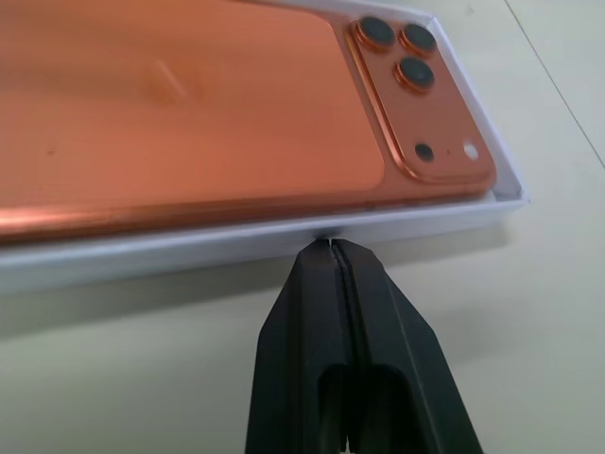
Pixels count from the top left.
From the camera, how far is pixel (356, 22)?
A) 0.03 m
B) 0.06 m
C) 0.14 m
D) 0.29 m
C
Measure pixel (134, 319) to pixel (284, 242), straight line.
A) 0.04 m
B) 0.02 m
A
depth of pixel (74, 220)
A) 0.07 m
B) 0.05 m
A
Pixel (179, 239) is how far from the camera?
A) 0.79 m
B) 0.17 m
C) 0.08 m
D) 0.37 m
C
